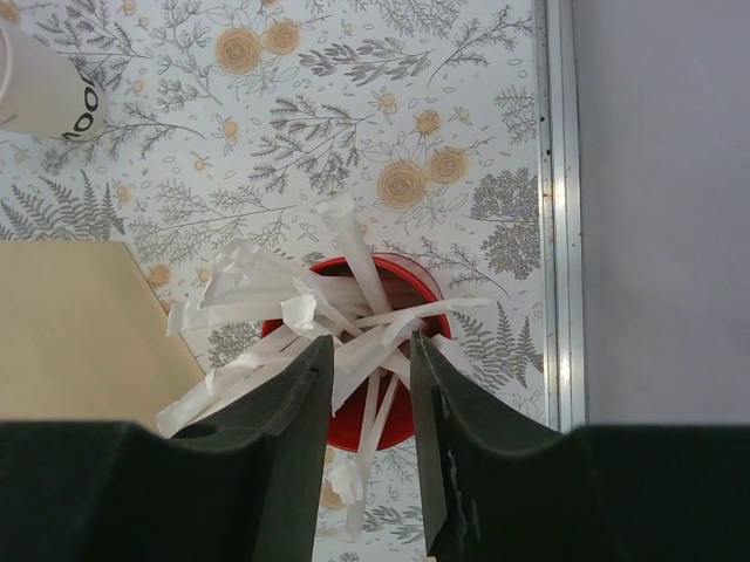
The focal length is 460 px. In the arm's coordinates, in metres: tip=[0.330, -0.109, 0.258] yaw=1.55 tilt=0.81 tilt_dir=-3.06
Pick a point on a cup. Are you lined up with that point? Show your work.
Cup: at (50, 98)
Where the gripper would land if it went straight down: (391, 313)
Error right in the image ≈ -0.264 m
Error up in the image ≈ 0.148 m
Image right, in the arm's axes = (cos(yaw), sin(yaw)) = (cos(1.55), sin(1.55)) = (0.021, 1.000)
Image up, in the arm's axes = (-sin(yaw), cos(yaw)) = (-1.000, 0.021)
Move = error right · image right + error up · image up = -0.264 · (0.021, 1.000) + 0.148 · (-1.000, 0.021) = (-0.154, -0.261) m
New position = tip + move = (0.330, -0.109) + (-0.154, -0.261) = (0.176, -0.370) m
Distance to move = √((-0.154)² + (-0.261)²) = 0.303 m
Lined up (within 0.02 m)? 0.303 ≥ 0.02, so no
